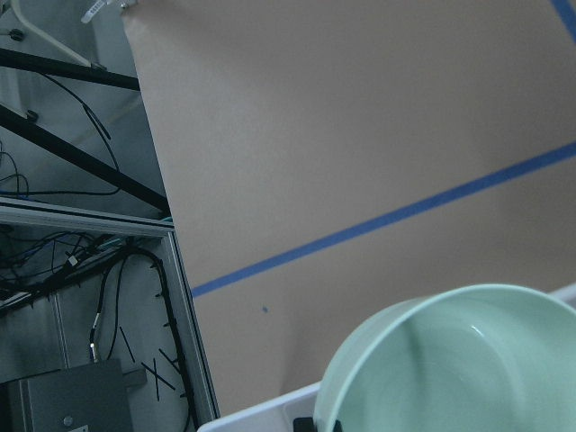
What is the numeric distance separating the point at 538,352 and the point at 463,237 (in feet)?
0.462

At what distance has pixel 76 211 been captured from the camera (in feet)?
3.561

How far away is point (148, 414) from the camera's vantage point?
133.8 centimetres

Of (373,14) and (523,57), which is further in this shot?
(373,14)

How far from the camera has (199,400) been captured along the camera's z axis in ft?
4.112

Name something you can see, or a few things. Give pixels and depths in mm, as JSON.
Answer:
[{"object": "bowl", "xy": [449, 359], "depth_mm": 213}]

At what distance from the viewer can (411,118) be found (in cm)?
35.5

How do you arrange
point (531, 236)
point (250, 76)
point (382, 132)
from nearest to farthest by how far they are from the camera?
point (531, 236) < point (382, 132) < point (250, 76)

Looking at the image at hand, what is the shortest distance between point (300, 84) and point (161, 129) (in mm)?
174

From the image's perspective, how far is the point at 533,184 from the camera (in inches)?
12.19

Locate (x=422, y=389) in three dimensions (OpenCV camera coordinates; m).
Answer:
(0.069, 0.088, 0.215)

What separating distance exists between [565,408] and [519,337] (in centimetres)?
3.5

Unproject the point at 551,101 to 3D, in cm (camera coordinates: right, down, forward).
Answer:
(19.6, -8.7, 31.1)

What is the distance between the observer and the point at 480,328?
209 millimetres

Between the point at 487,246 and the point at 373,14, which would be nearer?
the point at 487,246

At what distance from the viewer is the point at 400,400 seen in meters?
0.215

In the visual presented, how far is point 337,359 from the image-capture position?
18.7cm

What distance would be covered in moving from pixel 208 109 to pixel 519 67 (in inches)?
11.62
